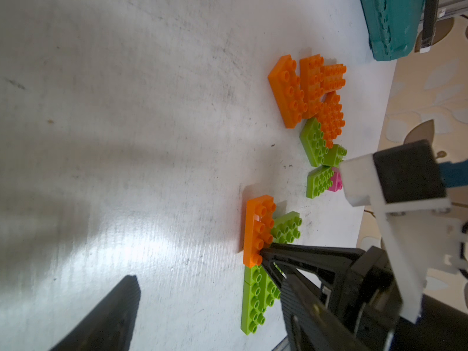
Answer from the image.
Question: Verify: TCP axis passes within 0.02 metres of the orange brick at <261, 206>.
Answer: no

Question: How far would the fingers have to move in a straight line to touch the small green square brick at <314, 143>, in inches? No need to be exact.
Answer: 9

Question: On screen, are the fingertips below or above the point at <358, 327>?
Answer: above

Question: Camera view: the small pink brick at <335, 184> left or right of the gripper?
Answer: right

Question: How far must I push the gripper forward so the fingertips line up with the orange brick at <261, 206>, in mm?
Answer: 91

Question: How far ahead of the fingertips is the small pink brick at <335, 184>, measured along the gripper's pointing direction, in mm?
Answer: 211

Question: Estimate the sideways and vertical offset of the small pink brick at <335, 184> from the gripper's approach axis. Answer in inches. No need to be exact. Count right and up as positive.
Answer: [8, -3]

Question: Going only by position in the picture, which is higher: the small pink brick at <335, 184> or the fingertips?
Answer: the small pink brick at <335, 184>

